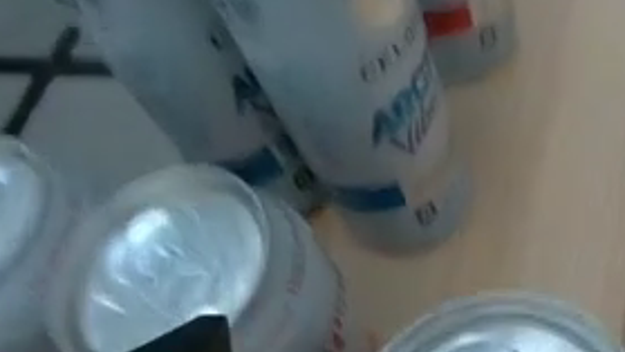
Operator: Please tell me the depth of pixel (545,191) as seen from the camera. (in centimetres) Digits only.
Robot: 28.9
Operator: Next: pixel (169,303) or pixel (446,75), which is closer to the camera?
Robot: pixel (169,303)
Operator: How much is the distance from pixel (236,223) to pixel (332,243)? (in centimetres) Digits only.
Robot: 14.0
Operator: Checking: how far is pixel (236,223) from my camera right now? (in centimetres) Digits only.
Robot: 17.3
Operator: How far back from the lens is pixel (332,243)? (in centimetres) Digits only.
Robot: 30.9
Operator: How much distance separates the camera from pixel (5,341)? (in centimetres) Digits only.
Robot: 19.6
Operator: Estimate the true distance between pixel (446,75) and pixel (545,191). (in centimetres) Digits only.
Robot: 7.8
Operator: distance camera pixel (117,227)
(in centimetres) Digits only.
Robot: 18.7
